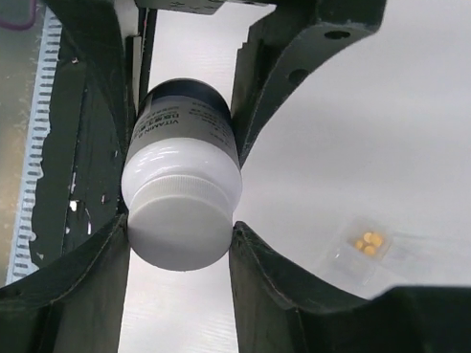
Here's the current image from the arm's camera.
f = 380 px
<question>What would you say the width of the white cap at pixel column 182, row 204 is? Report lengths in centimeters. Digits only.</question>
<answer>3.7</answer>
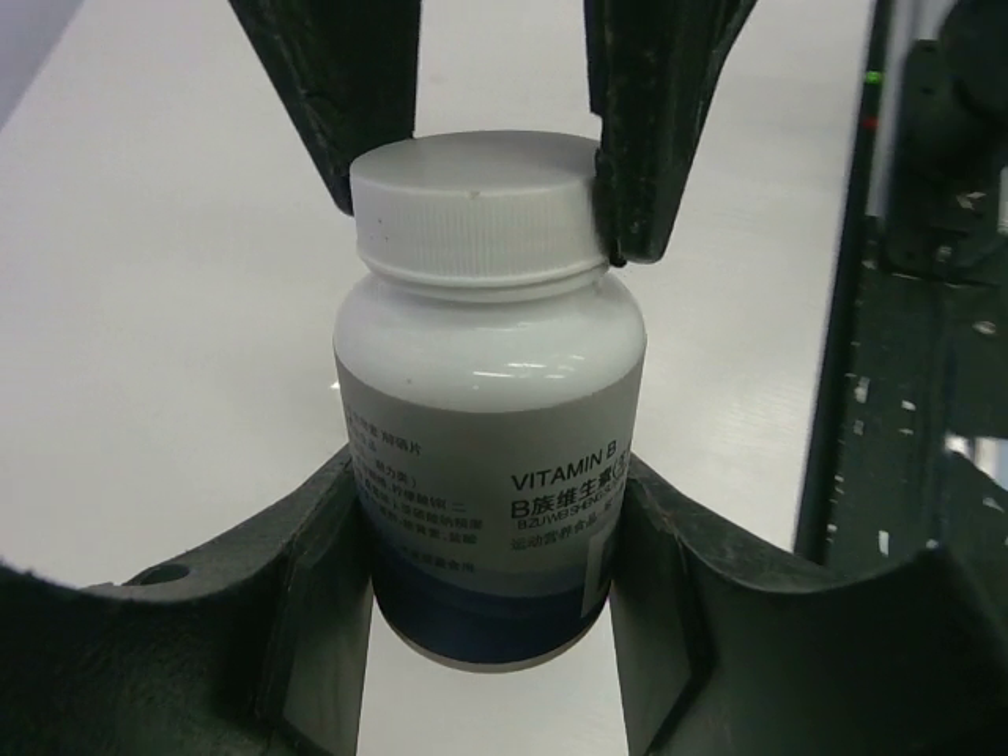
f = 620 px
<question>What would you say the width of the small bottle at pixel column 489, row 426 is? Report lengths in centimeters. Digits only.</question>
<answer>4.5</answer>
